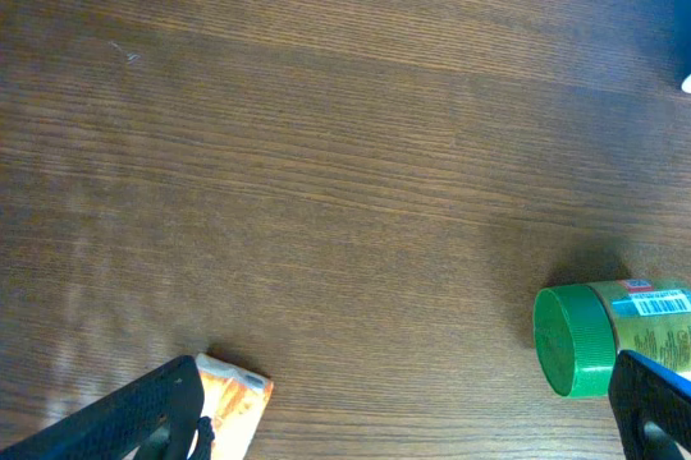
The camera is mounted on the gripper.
The forward offset of the green-lidded jar from the gripper's fingertips along the tool axis is 115 mm.
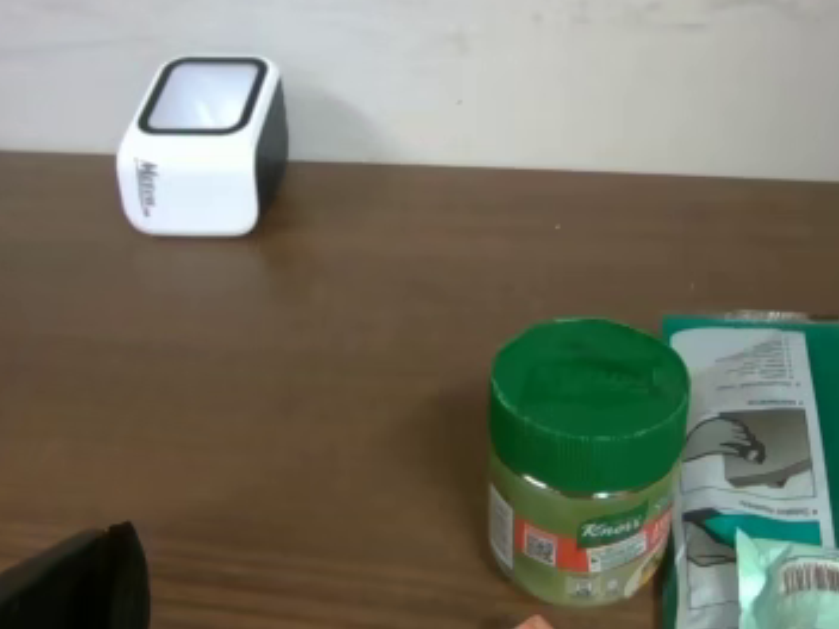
The forward offset of the green-lidded jar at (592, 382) from the gripper's fingertips along the tool axis is 145 mm.
